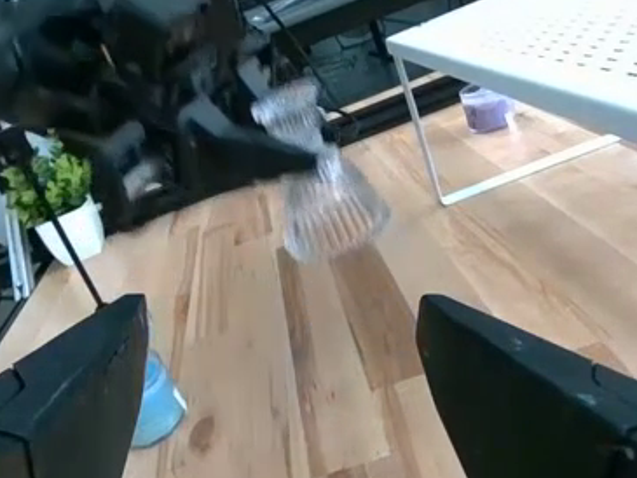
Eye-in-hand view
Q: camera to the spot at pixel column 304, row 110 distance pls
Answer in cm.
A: 33.2
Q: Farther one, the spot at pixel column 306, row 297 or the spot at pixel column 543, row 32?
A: spot at pixel column 306, row 297
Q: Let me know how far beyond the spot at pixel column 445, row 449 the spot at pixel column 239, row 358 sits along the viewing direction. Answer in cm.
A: 12.1
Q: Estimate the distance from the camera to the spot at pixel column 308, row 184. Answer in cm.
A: 32.6
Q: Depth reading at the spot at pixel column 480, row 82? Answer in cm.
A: 31.6
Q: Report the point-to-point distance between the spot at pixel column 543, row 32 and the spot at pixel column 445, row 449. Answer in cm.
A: 23.0
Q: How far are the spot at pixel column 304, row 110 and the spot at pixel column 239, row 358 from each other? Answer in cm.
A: 19.2
